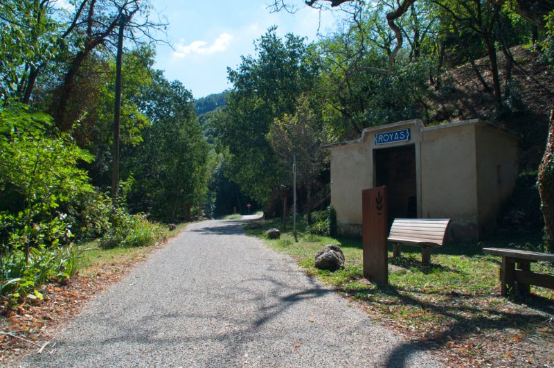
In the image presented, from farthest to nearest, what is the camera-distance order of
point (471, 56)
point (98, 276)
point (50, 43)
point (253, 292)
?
point (471, 56), point (50, 43), point (98, 276), point (253, 292)

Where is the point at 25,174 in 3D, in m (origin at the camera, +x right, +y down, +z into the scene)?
(-4.61, -0.18, 6.70)

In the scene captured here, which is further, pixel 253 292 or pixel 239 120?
pixel 239 120

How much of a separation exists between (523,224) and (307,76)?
1789cm

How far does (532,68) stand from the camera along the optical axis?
70.2 feet

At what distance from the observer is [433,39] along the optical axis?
22.3 m

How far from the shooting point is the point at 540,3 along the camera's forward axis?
602 cm

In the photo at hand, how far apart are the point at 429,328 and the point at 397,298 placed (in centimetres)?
122

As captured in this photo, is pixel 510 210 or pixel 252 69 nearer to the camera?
pixel 510 210

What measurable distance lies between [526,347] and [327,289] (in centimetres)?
298

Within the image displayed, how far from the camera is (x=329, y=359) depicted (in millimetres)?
3400

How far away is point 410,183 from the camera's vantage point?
55.0ft

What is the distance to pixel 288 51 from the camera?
26.2m

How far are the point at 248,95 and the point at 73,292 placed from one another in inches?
877

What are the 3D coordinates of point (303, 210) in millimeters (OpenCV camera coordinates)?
(2189, 2161, 29938)

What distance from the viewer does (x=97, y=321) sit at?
4.50 m

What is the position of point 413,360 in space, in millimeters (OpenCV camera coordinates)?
(1254, 1621, 3359)

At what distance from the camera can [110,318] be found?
462cm

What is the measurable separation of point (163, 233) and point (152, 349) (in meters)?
12.8

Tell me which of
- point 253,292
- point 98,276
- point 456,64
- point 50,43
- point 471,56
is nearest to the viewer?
point 253,292

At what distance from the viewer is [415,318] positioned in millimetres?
4523

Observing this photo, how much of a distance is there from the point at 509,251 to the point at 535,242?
19.0ft

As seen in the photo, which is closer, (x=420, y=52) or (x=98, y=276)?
(x=98, y=276)
